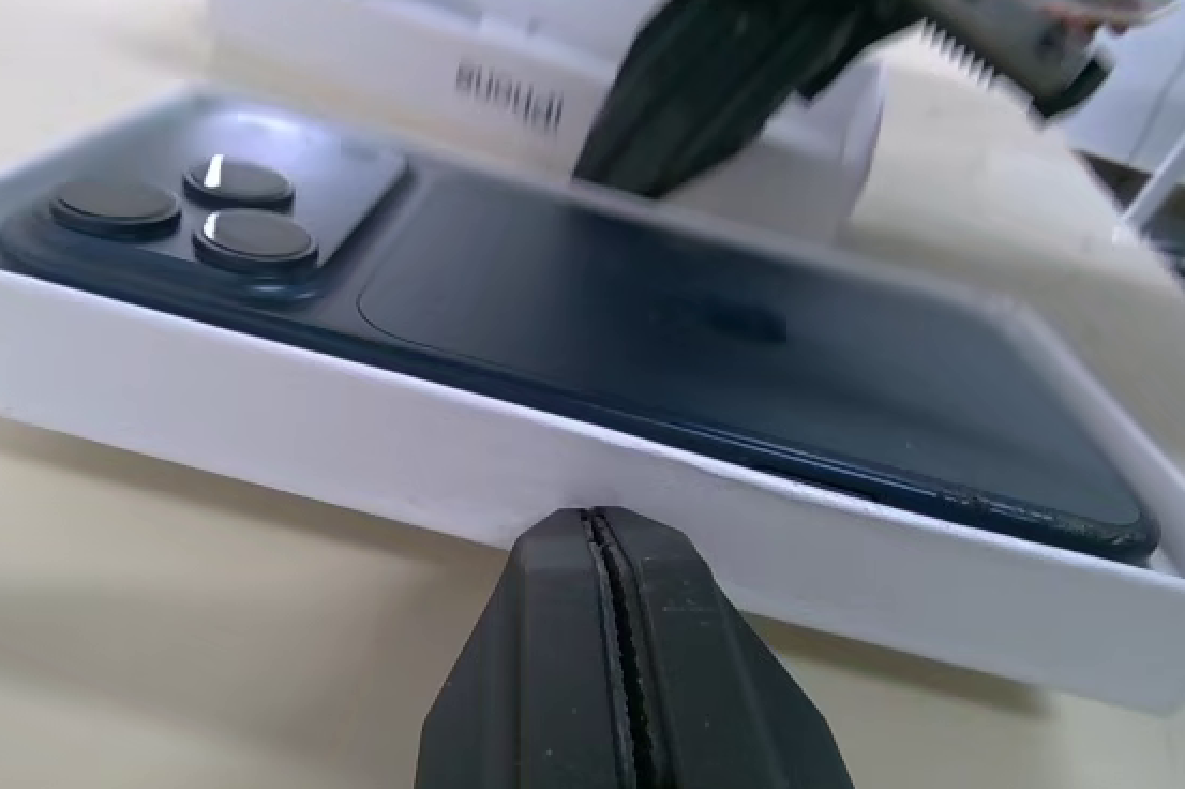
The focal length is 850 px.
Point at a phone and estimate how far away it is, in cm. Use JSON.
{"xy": [262, 221], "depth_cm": 11.0}
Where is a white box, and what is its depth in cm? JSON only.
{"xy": [485, 48], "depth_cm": 21.8}
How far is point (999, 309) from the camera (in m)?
0.166
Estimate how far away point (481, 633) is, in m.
0.074
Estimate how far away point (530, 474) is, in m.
0.096
